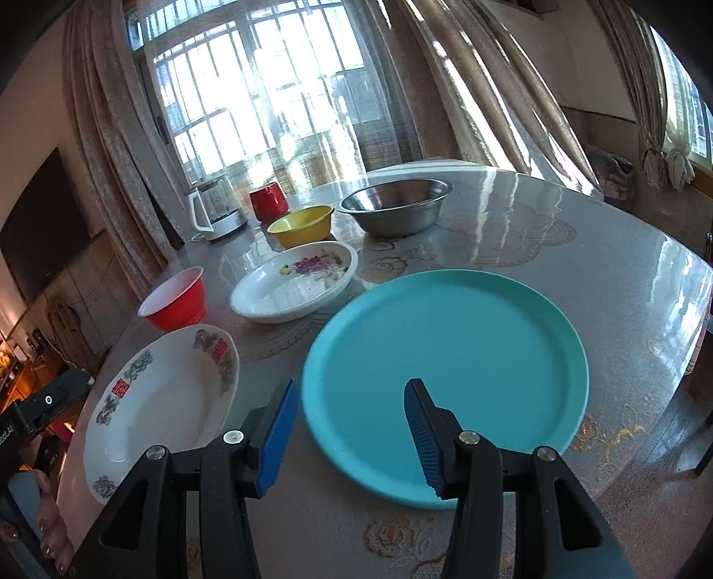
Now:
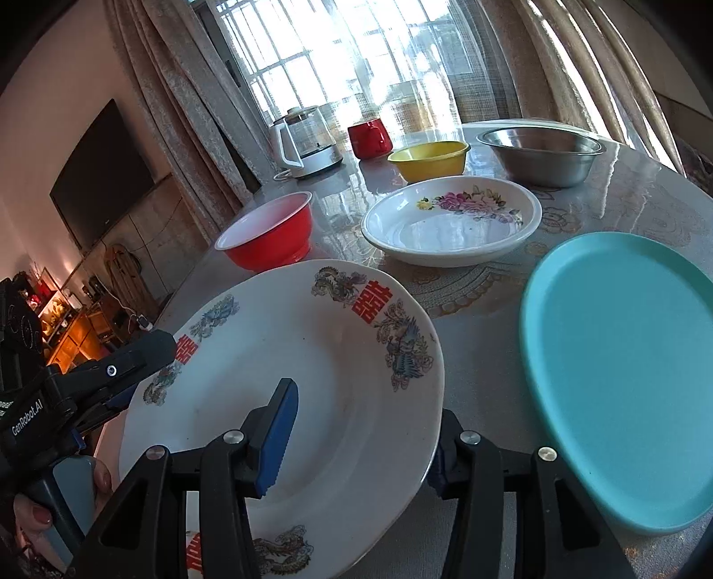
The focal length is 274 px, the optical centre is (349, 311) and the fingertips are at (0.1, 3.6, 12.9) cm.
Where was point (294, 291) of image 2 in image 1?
[183, 346]
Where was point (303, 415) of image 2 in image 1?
[184, 435]
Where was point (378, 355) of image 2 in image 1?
[218, 383]
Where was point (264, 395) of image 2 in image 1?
[167, 416]
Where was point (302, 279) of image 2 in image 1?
[188, 337]
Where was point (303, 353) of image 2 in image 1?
[187, 388]
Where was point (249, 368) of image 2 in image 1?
[160, 399]
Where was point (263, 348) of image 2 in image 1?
[167, 386]
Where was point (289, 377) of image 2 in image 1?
[180, 403]
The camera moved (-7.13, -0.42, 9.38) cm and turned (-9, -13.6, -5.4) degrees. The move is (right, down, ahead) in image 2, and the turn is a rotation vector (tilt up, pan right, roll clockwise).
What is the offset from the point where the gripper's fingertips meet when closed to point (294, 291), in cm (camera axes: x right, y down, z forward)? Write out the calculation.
Same point in image 1: (183, 346)
Lens distortion: too large to triangulate
Estimated depth ≈ 18.3 cm
Right of the camera = (x - centre x) · depth / focal length = (294 - 349) · 18.3 / 274 = -3.7 cm
Down from the camera = (y - centre y) · depth / focal length = (291 - 311) · 18.3 / 274 = -1.3 cm
From the fingertips = (right, down, depth) - fingertips = (-3.7, -1.3, 18.3) - (0.1, 3.6, 12.9) = (-3.8, -4.9, 5.4) cm
Between the fingers? no
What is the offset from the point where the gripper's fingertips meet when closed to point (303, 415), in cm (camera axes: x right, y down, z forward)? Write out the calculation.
Same point in image 1: (184, 435)
Lens distortion: too large to triangulate
Estimated depth ≈ 13.5 cm
Right of the camera ≈ -2.4 cm
Down from the camera ≈ 5.5 cm
From the fingertips = (right, down, depth) - fingertips = (-2.4, 5.5, 13.5) - (0.1, 3.6, 12.9) = (-2.5, 1.9, 0.6) cm
Between the fingers? no
